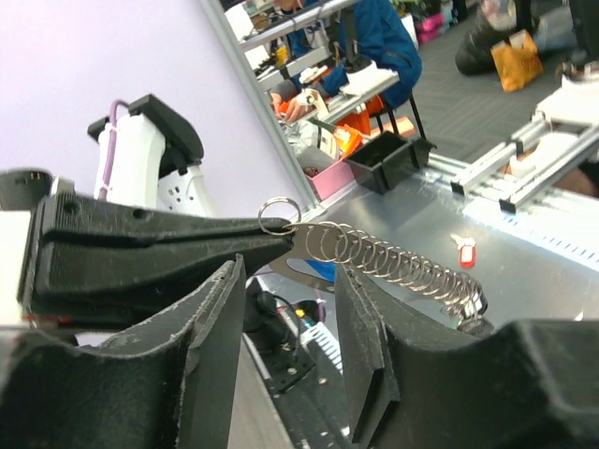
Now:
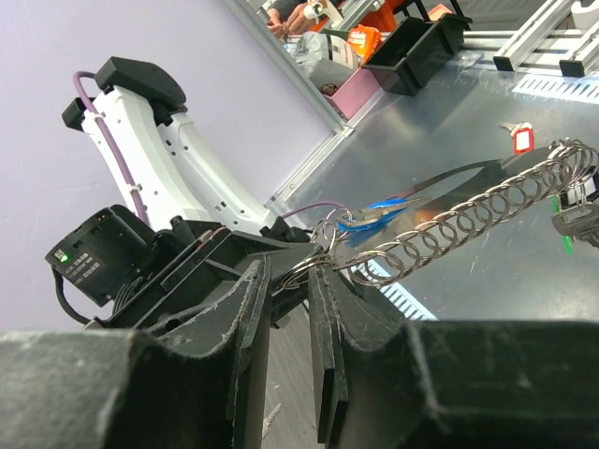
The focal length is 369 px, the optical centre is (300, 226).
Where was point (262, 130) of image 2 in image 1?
[245, 192]
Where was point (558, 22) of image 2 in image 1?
[500, 167]
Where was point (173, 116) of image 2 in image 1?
[189, 168]
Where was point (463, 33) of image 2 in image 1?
[429, 154]
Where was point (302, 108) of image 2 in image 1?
[285, 181]
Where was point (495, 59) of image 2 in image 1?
[452, 183]
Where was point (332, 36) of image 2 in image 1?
[322, 129]
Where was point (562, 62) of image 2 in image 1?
[500, 200]
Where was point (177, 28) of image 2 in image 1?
[195, 90]
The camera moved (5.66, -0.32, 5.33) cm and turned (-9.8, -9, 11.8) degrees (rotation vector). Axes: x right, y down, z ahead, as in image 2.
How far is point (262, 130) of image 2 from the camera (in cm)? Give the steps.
Same point in image 1: (245, 192)
Lens distortion: small
With the camera's turn undone = (245, 192) rotated by (9.8, 9, -11.8) degrees = (290, 134)
Shift in x = 290 − 262 = 28 px
Pixels from centre = 290 − 300 = -10 px
Depth = (focal length × move right − pixels from centre × move ahead) / shift = (369 × 5.66 − (-10) × 5.33) / 28 = (2088.54 − (-53.3)) / 28 = 2141.84 / 28 = 76.5 cm
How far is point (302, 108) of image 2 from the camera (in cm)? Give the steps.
Same point in image 1: (285, 181)
Lens distortion: small
With the camera's turn undone = (285, 181) rotated by (9.8, 9, -11.8) degrees = (327, 113)
Shift in x = 327 − 302 = 25 px
Pixels from centre = 327 − 300 = 27 px
Depth = (focal length × move right − pixels from centre × move ahead) / shift = (369 × 5.66 − 27 × 5.33) / 25 = (2088.54 − 143.91) / 25 = 1944.63 / 25 = 77.8 cm
